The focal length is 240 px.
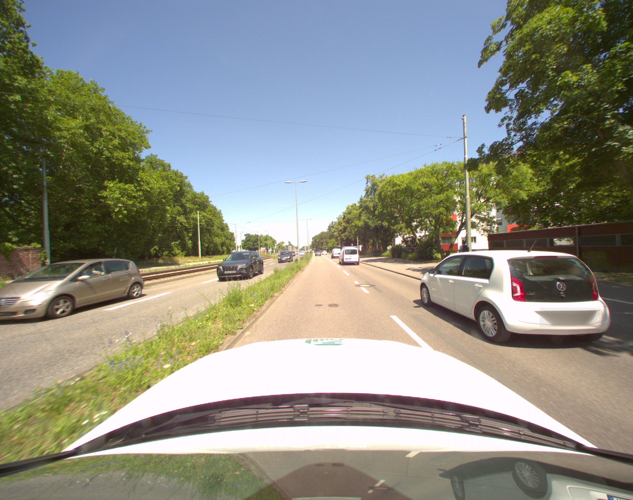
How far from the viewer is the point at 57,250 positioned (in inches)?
1000

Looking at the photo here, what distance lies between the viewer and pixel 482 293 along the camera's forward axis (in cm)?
403

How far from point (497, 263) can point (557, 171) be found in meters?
10.7

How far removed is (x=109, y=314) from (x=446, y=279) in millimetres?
8583

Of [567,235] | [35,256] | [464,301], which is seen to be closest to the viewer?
[464,301]

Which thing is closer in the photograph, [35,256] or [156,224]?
[35,256]

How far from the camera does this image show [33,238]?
21.7 meters

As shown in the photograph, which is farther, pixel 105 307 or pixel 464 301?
pixel 105 307

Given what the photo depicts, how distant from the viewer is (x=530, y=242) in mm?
14607

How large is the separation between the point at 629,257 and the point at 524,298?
1214 cm

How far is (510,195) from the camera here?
19.6 meters

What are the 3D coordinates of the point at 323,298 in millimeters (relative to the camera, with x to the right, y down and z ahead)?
(86, 1540, 7337)

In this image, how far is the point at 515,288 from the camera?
11.2 ft

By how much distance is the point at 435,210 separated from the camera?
1818cm

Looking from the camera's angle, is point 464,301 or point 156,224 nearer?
point 464,301

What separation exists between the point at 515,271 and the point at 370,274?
433 inches

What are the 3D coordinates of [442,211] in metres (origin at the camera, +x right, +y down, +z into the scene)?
(9.07, -2.73, 17.60)

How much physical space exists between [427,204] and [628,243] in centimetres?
1081

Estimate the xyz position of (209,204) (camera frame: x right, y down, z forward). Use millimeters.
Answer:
(-26325, -10153, 55811)

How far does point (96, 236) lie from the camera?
2578cm

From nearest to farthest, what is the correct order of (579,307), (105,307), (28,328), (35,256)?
(579,307) < (28,328) < (105,307) < (35,256)

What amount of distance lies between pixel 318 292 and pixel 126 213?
26334 millimetres

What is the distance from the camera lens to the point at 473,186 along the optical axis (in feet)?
59.7
